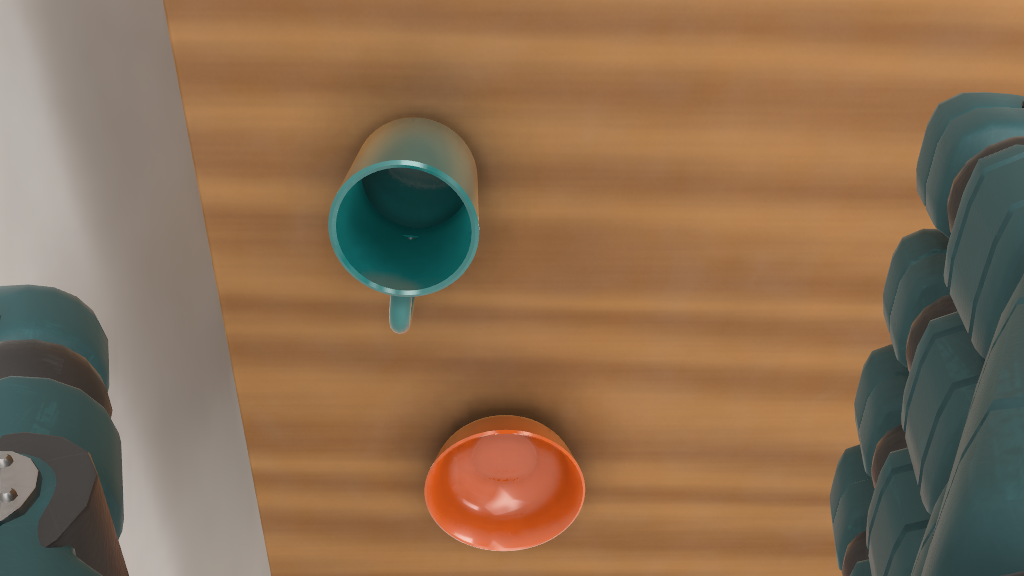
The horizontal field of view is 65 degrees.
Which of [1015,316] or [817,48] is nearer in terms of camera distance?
[1015,316]

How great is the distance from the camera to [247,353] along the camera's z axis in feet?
1.621

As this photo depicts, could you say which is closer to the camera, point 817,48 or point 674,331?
point 817,48

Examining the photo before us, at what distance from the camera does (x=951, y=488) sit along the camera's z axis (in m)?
0.067

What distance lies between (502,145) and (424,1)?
3.29 inches

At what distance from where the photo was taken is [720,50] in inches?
16.22

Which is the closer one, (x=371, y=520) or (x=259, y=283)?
(x=259, y=283)

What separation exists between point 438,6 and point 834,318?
11.69 inches

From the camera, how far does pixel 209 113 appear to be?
1.384 ft

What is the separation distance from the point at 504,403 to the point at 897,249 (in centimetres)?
36.8

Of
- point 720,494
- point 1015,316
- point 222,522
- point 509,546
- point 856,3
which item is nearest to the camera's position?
point 1015,316

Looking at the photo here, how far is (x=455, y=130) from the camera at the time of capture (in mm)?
429

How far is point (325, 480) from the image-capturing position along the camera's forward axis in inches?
21.44

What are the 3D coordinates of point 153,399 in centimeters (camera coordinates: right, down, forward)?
(-26.7, 8.3, 59.9)

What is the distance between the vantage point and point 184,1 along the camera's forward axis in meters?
0.395

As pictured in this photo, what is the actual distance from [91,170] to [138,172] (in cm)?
6.8

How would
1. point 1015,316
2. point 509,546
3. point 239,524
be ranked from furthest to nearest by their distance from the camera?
point 239,524 → point 509,546 → point 1015,316

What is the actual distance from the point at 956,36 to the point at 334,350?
1.262 ft

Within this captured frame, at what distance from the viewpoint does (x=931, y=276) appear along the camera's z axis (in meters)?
0.149

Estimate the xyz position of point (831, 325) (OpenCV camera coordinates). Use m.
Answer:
(0.196, 0.023, 0.494)

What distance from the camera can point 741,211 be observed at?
45.6 cm

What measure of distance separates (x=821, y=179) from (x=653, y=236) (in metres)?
0.097

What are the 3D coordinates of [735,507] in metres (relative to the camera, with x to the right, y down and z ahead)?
(0.157, 0.154, 0.565)
